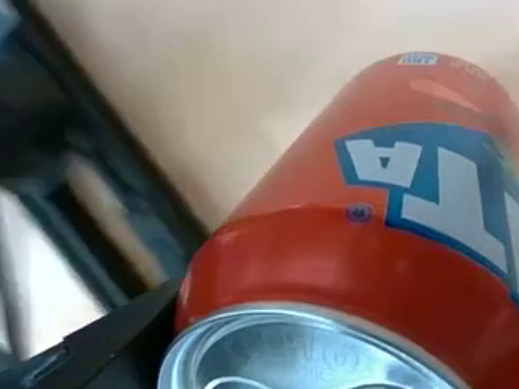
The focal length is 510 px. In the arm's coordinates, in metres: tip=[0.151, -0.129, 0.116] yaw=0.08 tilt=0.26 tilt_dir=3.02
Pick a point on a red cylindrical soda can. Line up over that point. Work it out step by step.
Red cylindrical soda can: at (358, 377)
Going straight down, the gripper lands at: (335, 303)
Offset right in the picture: about 0.010 m
Offset up in the picture: about 0.007 m, after correcting for the viewing angle (in raw pixels, the point is below the landing spot)
Picture right, in the arm's axes = (cos(yaw), sin(yaw)) = (cos(0.08), sin(0.08)) = (0.997, 0.080)
Picture up, in the arm's axes = (-sin(yaw), cos(yaw)) = (-0.080, 0.997)
Move = offset right * picture right + offset up * picture up = 0.010 * (0.997, 0.080) + 0.007 * (-0.080, 0.997) = (0.009, 0.008) m
New position = tip + move = (0.151, -0.129) + (0.009, 0.008) = (0.160, -0.121) m
Distance to move = sqrt(0.009^2 + 0.008^2) = 0.012 m
Lined up already (within 0.02 m)? 0.012 < 0.02, so yes
